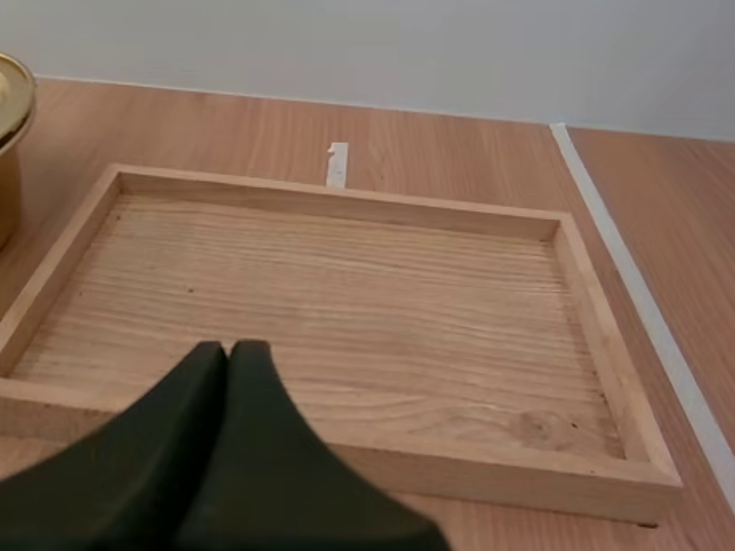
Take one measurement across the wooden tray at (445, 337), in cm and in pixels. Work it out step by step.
Actual size ≈ 25.8 cm
Edges: (20, 295), (635, 372)
Apparent size = √((635 − 20)² + (372 − 295)²) = 620 px
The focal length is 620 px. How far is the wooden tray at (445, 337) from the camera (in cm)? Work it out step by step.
Depth = focal length × actual size / apparent size = 620 × 25.8 / 620 = 25.8 cm
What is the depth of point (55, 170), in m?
0.386
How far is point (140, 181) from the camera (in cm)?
35.0
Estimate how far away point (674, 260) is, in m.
0.346
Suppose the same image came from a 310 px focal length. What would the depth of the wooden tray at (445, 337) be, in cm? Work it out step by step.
Depth = focal length × actual size / apparent size = 310 × 25.8 / 620 = 12.9 cm
